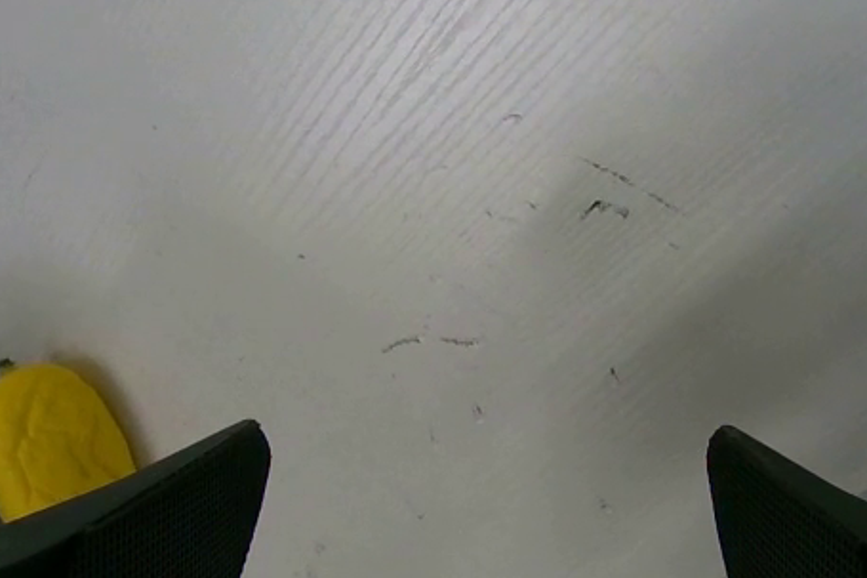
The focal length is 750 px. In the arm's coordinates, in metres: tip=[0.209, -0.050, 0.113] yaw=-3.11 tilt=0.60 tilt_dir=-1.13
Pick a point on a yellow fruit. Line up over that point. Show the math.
Yellow fruit: pixel (48, 437)
Going straight down, the gripper lands at: (582, 301)
Error right in the image ≈ -0.200 m
Error up in the image ≈ -0.064 m
Image right, in the arm's axes = (cos(yaw), sin(yaw)) = (cos(-3.11), sin(-3.11)) = (-1.000, -0.032)
Image up, in the arm's axes = (-sin(yaw), cos(yaw)) = (0.032, -1.000)
Move = error right * image right + error up * image up = -0.200 * (-1.000, -0.032) + (-0.064) * (0.032, -1.000) = (0.198, 0.070) m
Target = tip + move = (0.209, -0.050) + (0.198, 0.070) = (0.407, 0.020) m
Length of the move = sqrt(0.198^2 + 0.070^2) = 0.210 m
Lined up before the move (within 0.02 m)? 0.210 >= 0.02, so no
